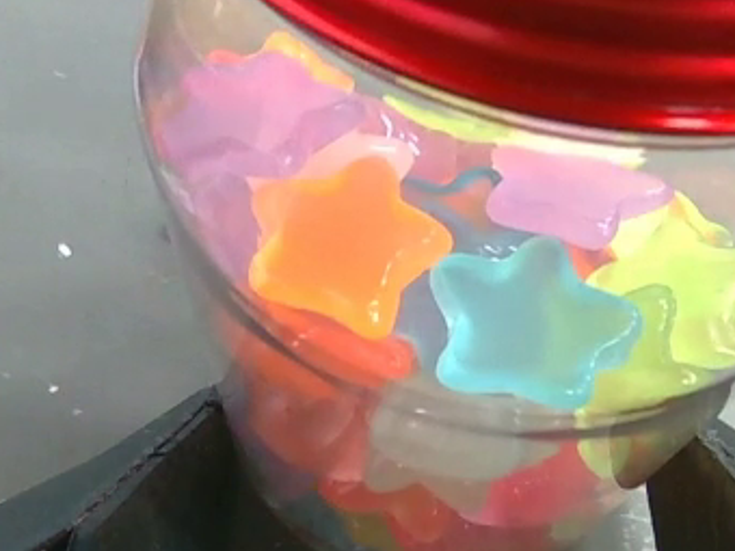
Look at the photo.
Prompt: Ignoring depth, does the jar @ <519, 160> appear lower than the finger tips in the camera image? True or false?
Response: False

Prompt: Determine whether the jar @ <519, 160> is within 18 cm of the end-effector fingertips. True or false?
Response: True

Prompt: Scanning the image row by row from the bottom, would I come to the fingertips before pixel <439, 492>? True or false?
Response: False

